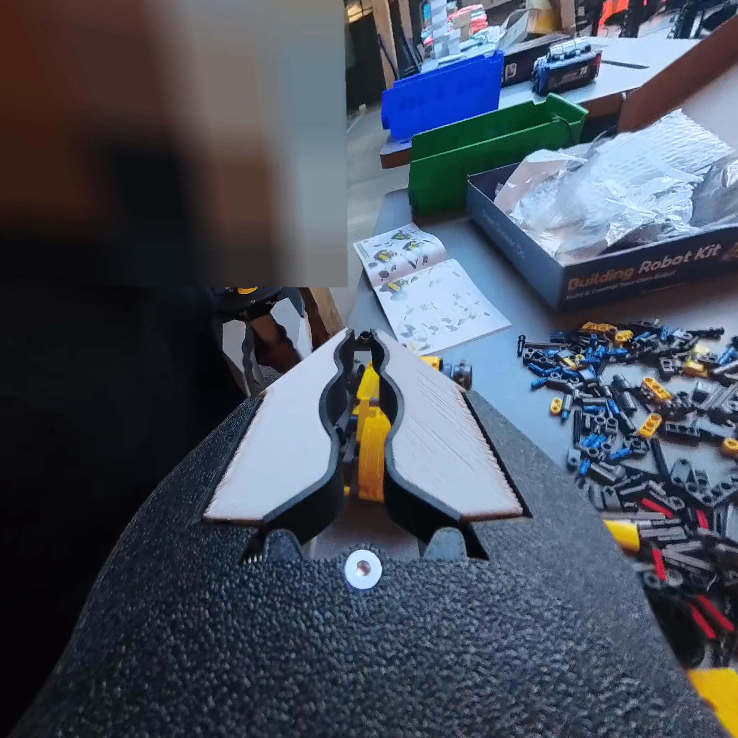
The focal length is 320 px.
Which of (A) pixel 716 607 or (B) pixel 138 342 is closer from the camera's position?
(A) pixel 716 607

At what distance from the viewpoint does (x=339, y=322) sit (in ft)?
4.658

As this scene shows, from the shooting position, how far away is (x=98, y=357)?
283 millimetres

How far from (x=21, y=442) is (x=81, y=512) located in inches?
2.90

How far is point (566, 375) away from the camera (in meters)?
0.296

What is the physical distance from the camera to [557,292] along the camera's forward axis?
0.337 metres

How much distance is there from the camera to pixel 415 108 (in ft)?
2.586

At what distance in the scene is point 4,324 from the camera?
222 mm

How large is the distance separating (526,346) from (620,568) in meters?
0.312

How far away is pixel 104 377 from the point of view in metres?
0.284

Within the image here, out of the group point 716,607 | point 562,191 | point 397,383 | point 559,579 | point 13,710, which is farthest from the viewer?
point 562,191

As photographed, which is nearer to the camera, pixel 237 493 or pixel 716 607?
pixel 237 493

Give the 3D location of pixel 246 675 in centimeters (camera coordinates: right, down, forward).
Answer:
(-1.6, 3.9, 4.1)

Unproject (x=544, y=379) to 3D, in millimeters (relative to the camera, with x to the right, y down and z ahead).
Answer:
(164, 10, 300)

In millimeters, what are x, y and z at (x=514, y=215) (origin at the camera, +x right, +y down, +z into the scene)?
(206, -218, 451)

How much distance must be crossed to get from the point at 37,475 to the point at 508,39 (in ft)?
6.175

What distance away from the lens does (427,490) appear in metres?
0.069

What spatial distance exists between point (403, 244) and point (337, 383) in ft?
1.609

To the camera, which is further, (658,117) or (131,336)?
(658,117)

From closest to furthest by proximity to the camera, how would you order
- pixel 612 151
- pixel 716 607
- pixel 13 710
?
1. pixel 716 607
2. pixel 13 710
3. pixel 612 151

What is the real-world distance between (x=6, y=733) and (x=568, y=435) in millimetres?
478

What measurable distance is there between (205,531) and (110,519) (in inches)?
12.32

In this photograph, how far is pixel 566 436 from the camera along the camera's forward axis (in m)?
0.263
